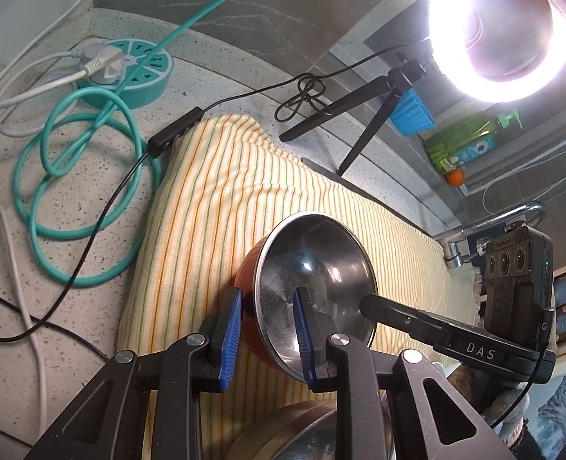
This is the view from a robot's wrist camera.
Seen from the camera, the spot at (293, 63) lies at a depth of 29.6cm.
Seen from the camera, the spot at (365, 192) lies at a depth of 39.6cm.
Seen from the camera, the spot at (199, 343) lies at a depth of 7.6cm.
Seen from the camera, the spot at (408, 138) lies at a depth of 43.8cm.
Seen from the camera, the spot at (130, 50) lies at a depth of 18.6cm.
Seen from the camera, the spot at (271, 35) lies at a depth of 25.1cm.
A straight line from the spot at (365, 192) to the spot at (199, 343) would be 37.8cm long.
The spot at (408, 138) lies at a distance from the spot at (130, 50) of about 51.5cm.
